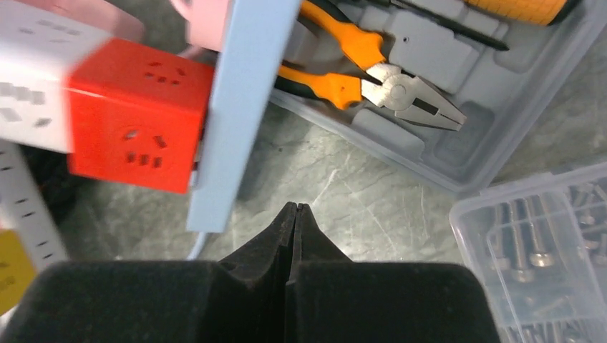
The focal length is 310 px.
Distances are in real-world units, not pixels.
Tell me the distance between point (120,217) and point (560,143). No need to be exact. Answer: Roughly 352 mm.
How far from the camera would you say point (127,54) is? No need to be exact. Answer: 156 mm, roughly.
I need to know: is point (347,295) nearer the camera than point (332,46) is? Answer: Yes.
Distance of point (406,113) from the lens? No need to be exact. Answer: Point (406,113) sits about 174 mm away.
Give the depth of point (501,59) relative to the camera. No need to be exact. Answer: Point (501,59) sits about 171 mm away.
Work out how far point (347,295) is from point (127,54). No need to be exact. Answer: 173 mm or so.
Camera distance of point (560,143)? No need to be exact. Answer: That's 170 mm.
